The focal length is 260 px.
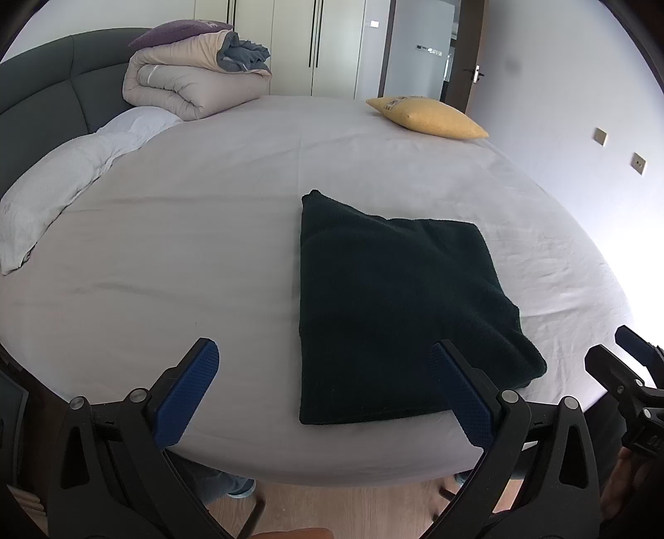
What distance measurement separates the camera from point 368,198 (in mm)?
442

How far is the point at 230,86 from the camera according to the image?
2.867 ft

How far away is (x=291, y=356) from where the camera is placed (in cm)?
23.9

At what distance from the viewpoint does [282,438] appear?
0.594 feet

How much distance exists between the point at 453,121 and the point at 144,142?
1.198 meters

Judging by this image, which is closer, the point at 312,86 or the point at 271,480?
the point at 271,480

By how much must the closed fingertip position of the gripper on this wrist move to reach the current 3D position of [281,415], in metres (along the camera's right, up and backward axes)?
(-0.041, -0.091, -0.066)

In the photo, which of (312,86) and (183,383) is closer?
(183,383)

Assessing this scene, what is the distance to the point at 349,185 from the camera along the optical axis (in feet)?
1.545

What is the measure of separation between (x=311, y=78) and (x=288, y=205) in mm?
2537

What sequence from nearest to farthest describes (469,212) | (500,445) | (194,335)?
(500,445) < (194,335) < (469,212)

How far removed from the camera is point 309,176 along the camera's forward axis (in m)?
0.484

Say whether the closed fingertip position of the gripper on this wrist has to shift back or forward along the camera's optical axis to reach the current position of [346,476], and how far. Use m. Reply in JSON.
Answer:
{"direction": "forward", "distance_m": 0.033}

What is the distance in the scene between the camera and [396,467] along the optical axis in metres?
0.167

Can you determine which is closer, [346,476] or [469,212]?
[346,476]

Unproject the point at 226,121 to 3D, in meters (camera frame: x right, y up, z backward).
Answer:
(-0.388, 0.578, -0.803)

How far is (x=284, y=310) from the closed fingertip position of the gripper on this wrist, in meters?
0.155

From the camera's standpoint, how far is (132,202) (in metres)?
0.390

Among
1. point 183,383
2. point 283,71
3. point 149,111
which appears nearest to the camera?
point 183,383

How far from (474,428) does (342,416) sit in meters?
0.138

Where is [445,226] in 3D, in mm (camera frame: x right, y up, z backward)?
(178, 69, -356)

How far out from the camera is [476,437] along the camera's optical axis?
0.066 m

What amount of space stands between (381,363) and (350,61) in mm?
2986

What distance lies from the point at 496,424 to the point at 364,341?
170 mm

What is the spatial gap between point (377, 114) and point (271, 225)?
3.219ft

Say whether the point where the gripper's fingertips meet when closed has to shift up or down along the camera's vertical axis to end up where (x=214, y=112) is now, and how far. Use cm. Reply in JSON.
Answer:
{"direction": "up", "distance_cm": 73.5}

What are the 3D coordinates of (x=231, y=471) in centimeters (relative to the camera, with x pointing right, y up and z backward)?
(-8.3, -17.3, -15.9)
